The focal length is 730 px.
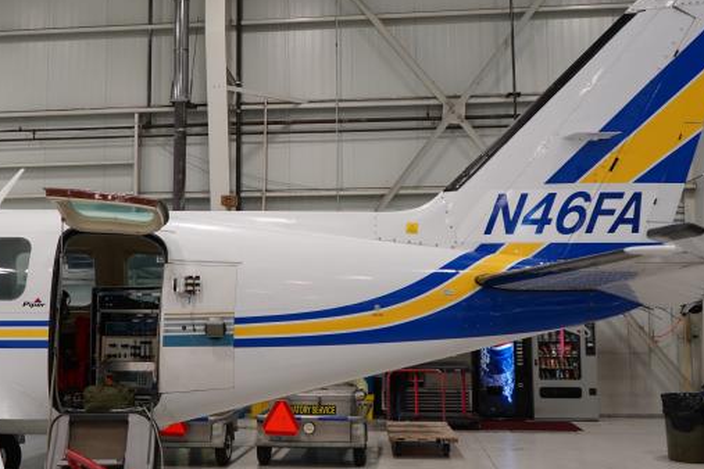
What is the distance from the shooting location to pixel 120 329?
710 centimetres

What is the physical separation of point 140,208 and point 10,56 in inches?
505

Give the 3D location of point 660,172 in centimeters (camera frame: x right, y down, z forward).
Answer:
(274, -55, 679)

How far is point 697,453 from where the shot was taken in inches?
402

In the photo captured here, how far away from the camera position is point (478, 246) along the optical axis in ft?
22.8

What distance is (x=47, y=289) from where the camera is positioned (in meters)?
6.40

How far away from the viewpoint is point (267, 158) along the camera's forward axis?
1569cm

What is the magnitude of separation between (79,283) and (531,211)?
4.67 metres

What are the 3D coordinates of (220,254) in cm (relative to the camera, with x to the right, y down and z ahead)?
(-119, 18, 653)

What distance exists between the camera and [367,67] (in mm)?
15835

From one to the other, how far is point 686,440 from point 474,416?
389 cm

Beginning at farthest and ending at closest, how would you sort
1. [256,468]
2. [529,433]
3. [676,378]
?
[676,378] > [529,433] > [256,468]

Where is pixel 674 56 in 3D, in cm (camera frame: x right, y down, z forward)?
(285, -159, 677)

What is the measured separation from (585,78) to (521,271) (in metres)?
1.99

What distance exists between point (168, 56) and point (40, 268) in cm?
1040

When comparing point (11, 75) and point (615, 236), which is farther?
point (11, 75)

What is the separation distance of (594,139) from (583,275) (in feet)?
5.56

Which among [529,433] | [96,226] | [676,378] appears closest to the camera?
[96,226]

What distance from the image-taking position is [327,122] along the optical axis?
15709mm

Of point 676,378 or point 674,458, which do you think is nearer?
point 674,458

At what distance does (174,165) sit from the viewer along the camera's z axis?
1469 cm

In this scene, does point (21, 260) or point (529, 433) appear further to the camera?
point (529, 433)

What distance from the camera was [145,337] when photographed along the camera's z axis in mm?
7098
